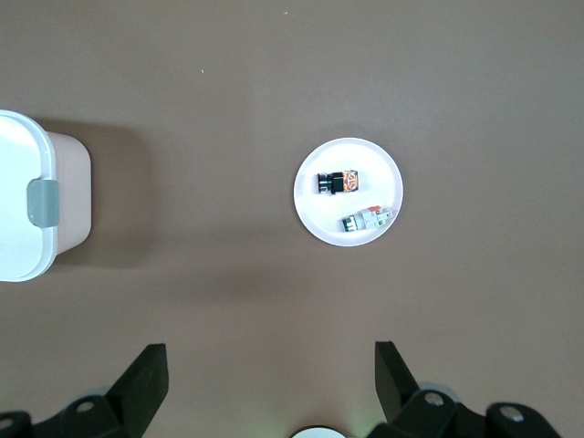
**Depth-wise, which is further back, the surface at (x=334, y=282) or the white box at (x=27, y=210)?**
the surface at (x=334, y=282)

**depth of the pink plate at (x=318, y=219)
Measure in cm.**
approximately 62.1 cm

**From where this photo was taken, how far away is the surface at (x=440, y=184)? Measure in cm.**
approximately 60.9 cm

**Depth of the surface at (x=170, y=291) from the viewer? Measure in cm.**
approximately 65.4 cm

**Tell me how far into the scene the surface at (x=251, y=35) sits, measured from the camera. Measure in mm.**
approximately 581 mm

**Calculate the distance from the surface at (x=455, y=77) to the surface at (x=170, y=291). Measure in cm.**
approximately 62.5 cm

